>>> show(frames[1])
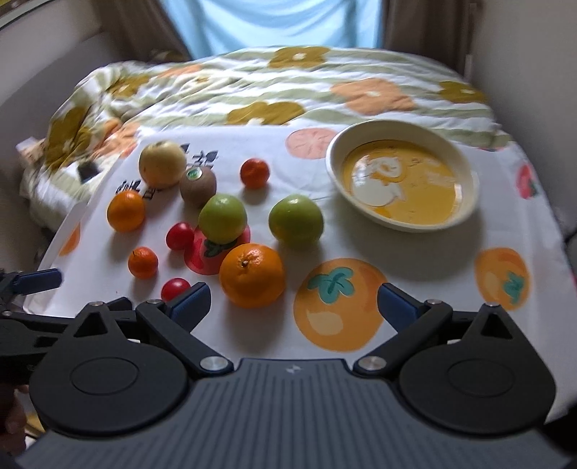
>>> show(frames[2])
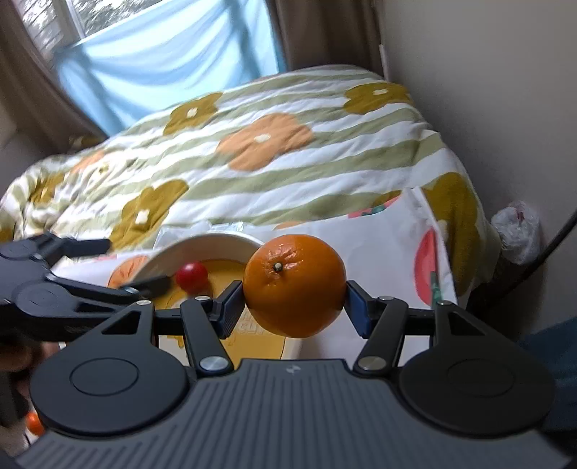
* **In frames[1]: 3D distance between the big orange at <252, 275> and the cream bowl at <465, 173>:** 29.7 cm
